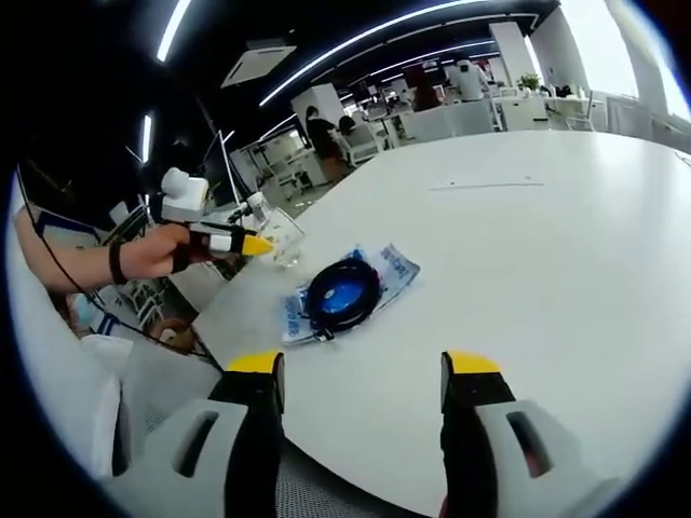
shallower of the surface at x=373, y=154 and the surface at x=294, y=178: the surface at x=373, y=154
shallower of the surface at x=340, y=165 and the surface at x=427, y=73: the surface at x=427, y=73
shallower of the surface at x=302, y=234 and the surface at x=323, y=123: the surface at x=302, y=234
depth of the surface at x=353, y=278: 0.3 m
